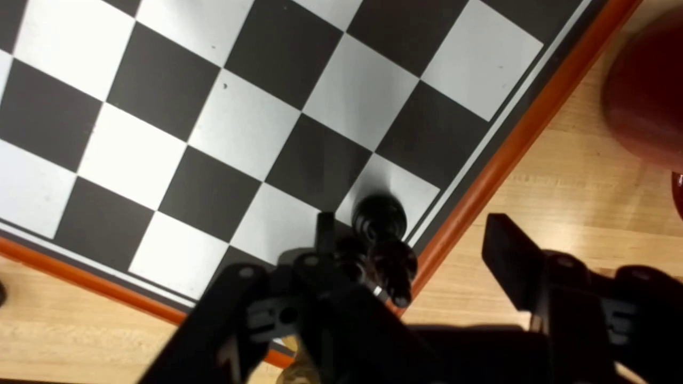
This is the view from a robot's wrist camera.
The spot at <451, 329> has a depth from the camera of 3.8 in.
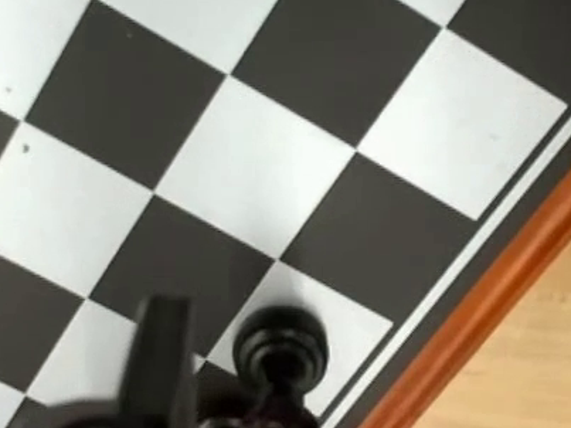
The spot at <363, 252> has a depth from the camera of 11.4 in.
